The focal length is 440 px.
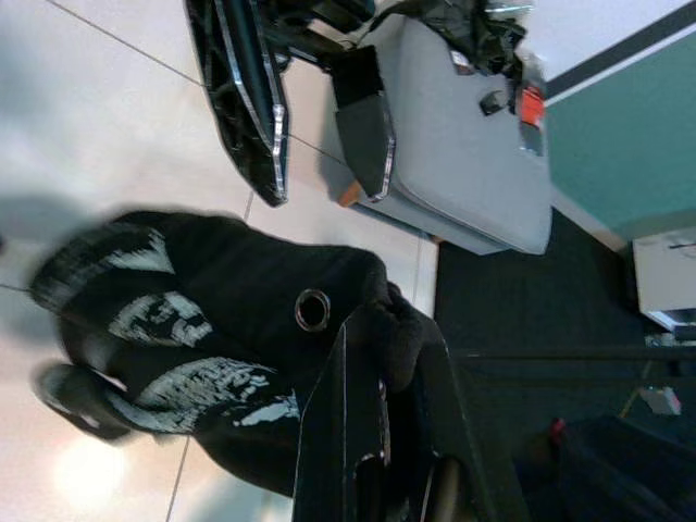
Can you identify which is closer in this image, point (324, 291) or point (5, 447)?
point (324, 291)

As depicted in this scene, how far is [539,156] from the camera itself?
1.16 m

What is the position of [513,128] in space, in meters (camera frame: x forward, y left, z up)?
(1.108, -0.420, 0.318)

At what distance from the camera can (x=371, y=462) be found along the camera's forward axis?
6.7 centimetres

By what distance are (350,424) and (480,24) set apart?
1110mm

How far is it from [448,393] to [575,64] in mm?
1419

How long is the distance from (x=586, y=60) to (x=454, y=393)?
141.1 centimetres

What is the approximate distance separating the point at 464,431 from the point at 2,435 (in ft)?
2.87

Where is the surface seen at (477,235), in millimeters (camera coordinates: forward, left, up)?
(1103, -327, 48)

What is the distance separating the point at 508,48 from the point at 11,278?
113.6 cm

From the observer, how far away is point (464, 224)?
98.8 cm

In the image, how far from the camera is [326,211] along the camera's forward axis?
1.16 metres

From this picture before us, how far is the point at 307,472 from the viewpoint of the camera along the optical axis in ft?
0.23

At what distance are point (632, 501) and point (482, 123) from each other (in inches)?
31.13

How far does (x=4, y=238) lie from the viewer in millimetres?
743

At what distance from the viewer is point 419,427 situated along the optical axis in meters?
0.07

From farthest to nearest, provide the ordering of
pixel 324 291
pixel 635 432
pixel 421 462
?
pixel 635 432 → pixel 324 291 → pixel 421 462

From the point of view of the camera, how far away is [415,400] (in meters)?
0.07

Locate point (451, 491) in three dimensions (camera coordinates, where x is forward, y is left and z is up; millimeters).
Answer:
(62, -15, -34)

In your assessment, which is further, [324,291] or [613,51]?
[613,51]

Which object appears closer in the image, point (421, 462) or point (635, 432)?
point (421, 462)

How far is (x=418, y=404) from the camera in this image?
0.228ft

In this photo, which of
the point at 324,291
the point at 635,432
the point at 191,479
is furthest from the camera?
the point at 191,479
